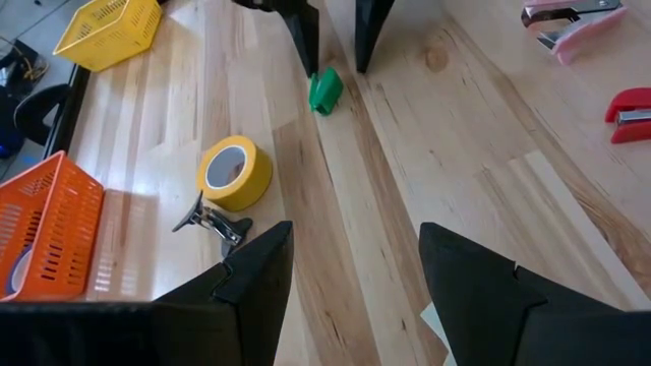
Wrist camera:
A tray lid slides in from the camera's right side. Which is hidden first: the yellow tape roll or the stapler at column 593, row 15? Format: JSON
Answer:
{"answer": "the stapler"}
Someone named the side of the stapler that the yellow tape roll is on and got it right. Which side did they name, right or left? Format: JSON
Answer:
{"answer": "left"}
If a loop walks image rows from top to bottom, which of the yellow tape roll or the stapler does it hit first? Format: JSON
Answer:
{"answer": "the stapler"}
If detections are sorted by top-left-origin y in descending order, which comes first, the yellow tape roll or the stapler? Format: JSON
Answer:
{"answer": "the yellow tape roll"}
